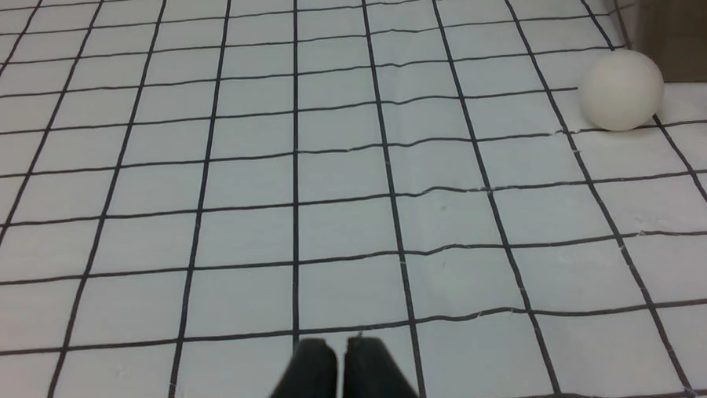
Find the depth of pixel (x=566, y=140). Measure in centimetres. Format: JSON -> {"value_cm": 38}
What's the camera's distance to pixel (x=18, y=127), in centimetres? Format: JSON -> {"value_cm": 41}
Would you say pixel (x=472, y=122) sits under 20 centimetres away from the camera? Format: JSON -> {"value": false}
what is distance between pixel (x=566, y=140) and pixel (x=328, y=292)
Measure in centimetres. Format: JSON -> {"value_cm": 16}
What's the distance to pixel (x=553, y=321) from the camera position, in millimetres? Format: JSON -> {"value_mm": 289}
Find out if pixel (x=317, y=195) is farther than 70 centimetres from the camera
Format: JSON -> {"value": false}
